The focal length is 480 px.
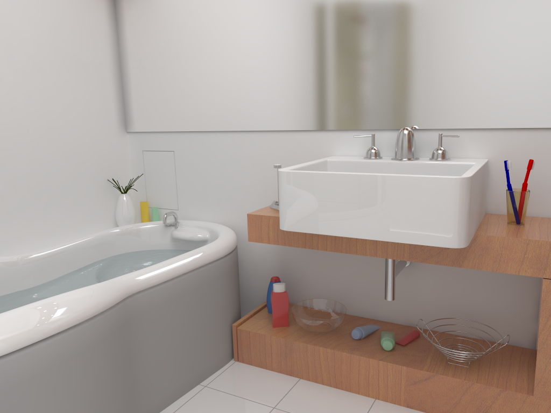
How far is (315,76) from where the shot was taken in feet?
7.01

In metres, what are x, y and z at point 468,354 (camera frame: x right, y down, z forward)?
(0.69, 0.53, 1.71)

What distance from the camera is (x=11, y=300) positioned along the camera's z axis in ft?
6.16

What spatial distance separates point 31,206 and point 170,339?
3.30 ft

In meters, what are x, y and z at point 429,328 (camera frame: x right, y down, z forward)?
(0.68, 0.54, 2.10)

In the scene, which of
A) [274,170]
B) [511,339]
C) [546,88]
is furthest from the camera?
[274,170]

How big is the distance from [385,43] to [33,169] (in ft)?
5.61

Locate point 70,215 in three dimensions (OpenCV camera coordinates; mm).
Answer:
(-1061, 49, 2473)

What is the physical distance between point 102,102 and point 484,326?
7.18 feet

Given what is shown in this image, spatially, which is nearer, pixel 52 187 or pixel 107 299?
pixel 107 299

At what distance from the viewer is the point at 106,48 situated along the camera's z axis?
2.60 meters

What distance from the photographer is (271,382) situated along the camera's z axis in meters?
2.03

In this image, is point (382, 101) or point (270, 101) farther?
point (270, 101)

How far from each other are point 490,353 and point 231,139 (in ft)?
4.94

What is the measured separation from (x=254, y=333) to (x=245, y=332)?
5 cm

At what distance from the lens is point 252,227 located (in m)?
2.03

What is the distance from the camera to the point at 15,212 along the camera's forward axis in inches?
87.1

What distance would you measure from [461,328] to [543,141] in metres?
0.83

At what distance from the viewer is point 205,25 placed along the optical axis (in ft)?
7.76

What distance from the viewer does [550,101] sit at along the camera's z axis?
1.72 m

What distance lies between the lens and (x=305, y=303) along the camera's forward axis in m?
2.24

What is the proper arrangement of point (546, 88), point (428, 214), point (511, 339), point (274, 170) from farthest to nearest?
point (274, 170)
point (511, 339)
point (546, 88)
point (428, 214)

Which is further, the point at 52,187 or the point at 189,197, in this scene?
the point at 189,197
